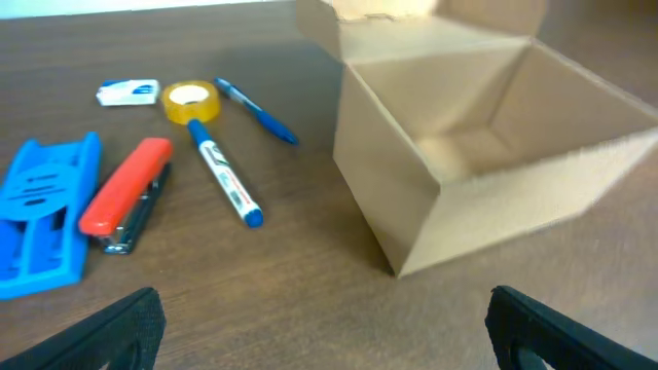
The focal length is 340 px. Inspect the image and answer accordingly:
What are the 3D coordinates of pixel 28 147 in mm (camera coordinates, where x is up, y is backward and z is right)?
(32, -276, -251)

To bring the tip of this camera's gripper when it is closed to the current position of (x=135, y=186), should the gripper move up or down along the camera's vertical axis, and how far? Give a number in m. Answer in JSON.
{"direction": "up", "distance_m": 0.033}

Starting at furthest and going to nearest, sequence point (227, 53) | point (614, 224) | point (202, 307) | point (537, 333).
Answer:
1. point (227, 53)
2. point (614, 224)
3. point (202, 307)
4. point (537, 333)

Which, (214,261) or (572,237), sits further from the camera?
(572,237)

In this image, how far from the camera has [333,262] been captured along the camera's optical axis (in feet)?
0.831

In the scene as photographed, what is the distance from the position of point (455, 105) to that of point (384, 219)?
0.159m

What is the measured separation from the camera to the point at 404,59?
10.50 inches

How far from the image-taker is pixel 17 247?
0.754ft

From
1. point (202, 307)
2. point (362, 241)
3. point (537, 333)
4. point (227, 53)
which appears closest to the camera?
point (537, 333)

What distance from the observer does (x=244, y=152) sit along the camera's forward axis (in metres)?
0.322

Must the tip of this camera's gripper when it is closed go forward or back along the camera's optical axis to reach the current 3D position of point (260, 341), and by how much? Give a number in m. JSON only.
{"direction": "forward", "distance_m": 0.118}

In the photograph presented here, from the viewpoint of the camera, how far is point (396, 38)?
0.981 feet

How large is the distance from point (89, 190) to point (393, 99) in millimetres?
262

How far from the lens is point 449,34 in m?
0.313

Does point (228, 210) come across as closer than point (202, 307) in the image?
No

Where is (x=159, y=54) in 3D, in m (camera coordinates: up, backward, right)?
(0.168, -0.425, -0.218)

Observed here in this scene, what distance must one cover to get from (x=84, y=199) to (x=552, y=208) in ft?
1.182

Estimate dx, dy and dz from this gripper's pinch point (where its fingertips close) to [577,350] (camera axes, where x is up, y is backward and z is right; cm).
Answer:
(0.2, 3.2, 4.8)

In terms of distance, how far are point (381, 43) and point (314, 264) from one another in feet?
0.630

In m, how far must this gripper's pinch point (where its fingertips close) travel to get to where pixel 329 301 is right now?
0.146

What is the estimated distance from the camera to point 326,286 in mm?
241

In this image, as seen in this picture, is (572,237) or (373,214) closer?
(373,214)

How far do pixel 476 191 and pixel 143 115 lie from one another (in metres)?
0.328

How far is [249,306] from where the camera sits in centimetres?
22.7

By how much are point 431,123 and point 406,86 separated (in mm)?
65

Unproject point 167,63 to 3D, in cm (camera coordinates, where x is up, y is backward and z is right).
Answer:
(15.3, -41.4, -20.3)

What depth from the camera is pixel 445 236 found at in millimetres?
223
